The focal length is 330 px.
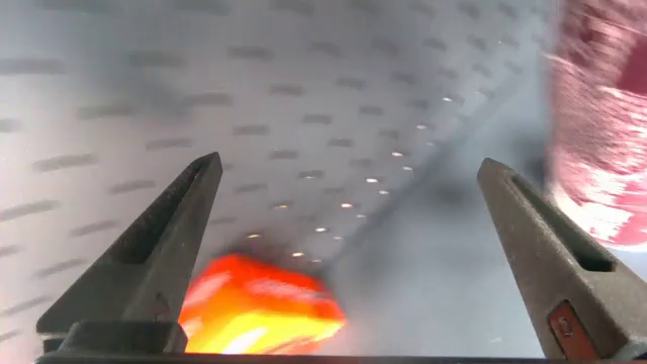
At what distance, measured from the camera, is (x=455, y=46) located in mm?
187

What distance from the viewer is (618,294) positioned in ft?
0.234

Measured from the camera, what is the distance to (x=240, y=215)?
18.1 cm

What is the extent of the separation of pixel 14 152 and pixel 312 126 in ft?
0.382

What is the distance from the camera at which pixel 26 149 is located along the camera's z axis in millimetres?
110

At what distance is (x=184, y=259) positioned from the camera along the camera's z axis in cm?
9.6

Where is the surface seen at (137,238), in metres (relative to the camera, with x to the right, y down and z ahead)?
(-0.047, 0.014, 0.084)

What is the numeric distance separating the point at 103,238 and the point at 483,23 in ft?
0.744

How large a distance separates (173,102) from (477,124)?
210 millimetres

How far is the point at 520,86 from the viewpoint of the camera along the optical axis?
0.782 feet

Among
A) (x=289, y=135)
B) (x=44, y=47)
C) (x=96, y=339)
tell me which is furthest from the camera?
(x=289, y=135)

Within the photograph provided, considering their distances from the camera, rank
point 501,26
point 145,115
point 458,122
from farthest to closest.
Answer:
point 458,122
point 501,26
point 145,115

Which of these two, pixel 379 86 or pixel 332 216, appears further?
pixel 332 216

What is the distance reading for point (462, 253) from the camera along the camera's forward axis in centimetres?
21.7

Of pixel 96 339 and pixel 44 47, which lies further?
pixel 44 47

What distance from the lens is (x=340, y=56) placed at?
15.3cm

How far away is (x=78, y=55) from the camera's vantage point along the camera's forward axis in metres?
0.102

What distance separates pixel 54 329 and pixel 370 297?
0.200m

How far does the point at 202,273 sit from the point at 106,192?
7.5cm

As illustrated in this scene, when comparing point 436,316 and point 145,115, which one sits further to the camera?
point 436,316

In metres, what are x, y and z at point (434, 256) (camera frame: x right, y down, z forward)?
(0.076, 0.049, 0.225)

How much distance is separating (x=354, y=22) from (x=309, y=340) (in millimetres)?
195

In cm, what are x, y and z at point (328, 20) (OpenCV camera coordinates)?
(0.2, -7.0, 13.9)
